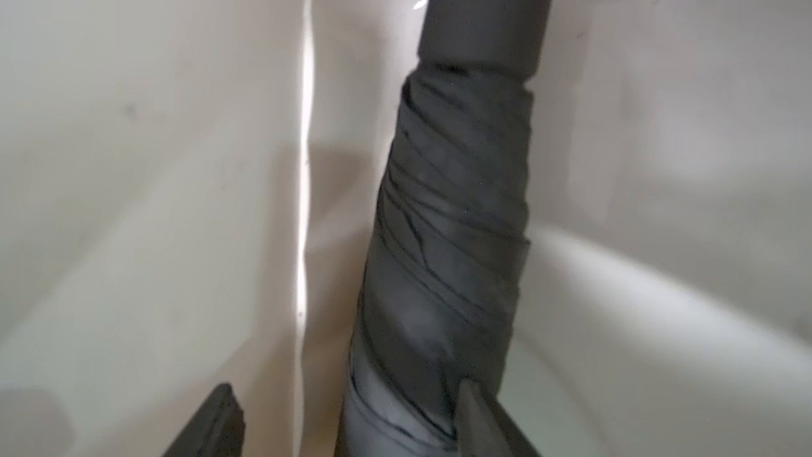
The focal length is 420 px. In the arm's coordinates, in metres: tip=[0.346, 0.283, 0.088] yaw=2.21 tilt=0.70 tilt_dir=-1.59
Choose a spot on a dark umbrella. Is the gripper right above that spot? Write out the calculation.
Dark umbrella: pixel (457, 190)
Going straight down, the gripper lands at: (351, 414)
Error right in the picture ≈ 0.019 m
Error up in the picture ≈ 0.047 m
Picture right, in the arm's axes = (cos(yaw), sin(yaw)) = (cos(2.21), sin(2.21)) = (-0.597, 0.803)
Picture up, in the arm's axes = (-sin(yaw), cos(yaw)) = (-0.803, -0.597)
Move = error right × picture right + error up × picture up = 0.019 × (-0.597, 0.803) + 0.047 × (-0.803, -0.597) = (-0.049, -0.013) m
New position = tip + move = (0.346, 0.283) + (-0.049, -0.013) = (0.297, 0.270) m
Length of the move = √((-0.049)² + (-0.013)²) = 0.051 m
Lined up (within 0.02 m)? 0.051 ≥ 0.02, so no
